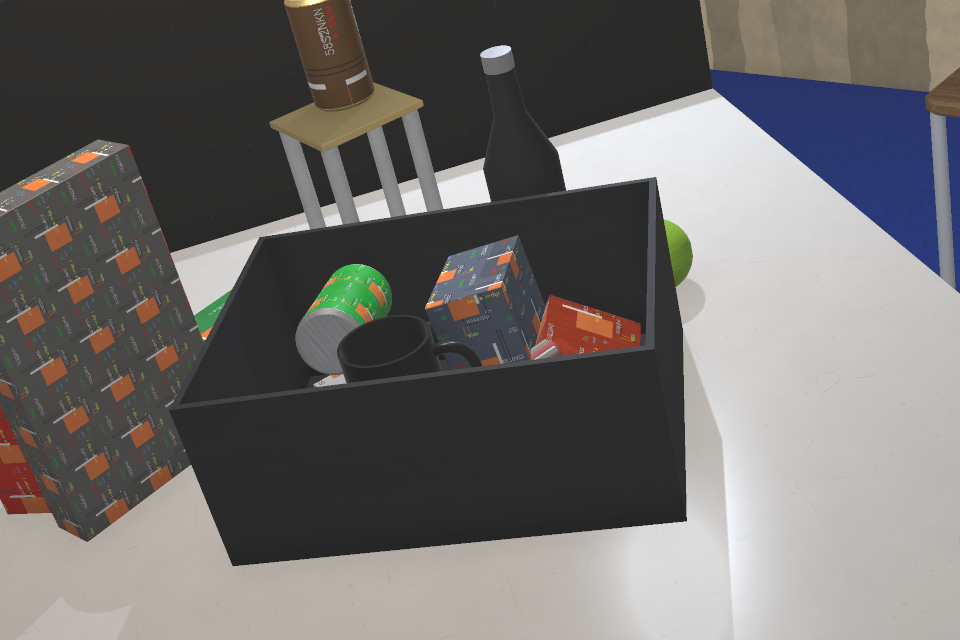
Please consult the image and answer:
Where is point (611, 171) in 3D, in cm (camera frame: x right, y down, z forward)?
(16.5, -18.7, 173.7)

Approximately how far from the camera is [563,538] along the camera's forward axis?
3.772 feet

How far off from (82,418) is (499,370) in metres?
0.429

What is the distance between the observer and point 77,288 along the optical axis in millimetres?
1239

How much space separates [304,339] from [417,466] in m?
0.186

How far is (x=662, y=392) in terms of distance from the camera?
1.070m

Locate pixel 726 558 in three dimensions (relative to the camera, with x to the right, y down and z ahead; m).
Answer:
(0.194, 0.187, 1.085)

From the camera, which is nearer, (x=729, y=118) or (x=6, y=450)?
(x=6, y=450)

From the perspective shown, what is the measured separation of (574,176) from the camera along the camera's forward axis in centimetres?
174.8

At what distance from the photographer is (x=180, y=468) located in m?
1.364

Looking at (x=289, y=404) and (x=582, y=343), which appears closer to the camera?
(x=289, y=404)

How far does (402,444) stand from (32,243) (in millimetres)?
372

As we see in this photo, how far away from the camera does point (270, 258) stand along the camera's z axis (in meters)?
1.391

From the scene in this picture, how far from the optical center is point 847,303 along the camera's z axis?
135.8 centimetres

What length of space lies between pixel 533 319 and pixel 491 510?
0.193m

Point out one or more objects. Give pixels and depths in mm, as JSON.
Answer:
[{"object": "box", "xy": [488, 304], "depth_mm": 1183}]

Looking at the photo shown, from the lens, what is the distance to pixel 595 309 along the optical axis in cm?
133.6
